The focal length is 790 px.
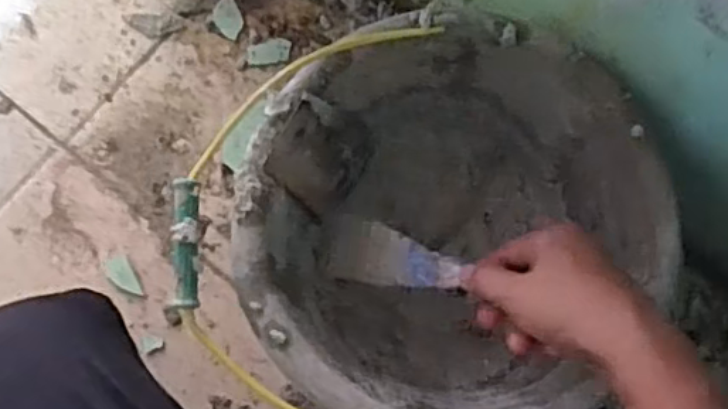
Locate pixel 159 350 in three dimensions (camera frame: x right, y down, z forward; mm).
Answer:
(-172, 123, 679)

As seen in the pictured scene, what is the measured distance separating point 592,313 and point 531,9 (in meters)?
0.254

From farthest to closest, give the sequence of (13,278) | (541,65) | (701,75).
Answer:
(13,278)
(541,65)
(701,75)

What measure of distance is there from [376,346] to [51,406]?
244 millimetres

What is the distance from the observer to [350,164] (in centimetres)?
64.3

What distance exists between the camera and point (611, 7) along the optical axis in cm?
49.1

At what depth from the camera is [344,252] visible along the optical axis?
60.2 centimetres

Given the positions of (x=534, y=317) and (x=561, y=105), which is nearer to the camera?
(x=534, y=317)

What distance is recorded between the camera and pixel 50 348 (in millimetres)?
483

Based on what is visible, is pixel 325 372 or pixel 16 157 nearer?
pixel 325 372

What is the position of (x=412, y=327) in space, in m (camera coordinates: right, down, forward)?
(0.041, 0.102, 0.651)

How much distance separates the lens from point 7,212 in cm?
68.6

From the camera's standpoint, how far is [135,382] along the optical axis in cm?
51.6

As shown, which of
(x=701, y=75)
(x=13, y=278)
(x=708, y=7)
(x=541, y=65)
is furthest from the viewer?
(x=13, y=278)

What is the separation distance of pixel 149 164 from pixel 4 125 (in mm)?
123

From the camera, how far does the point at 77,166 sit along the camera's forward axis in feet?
2.268

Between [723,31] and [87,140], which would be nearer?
[723,31]

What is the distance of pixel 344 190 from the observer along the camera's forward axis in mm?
657

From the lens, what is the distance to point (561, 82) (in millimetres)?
570

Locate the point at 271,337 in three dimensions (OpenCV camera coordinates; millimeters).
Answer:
(-57, 82, 487)

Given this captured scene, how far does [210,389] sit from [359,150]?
23.9 centimetres

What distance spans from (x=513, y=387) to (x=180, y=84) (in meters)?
0.388

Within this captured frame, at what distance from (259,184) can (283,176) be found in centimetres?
2.8
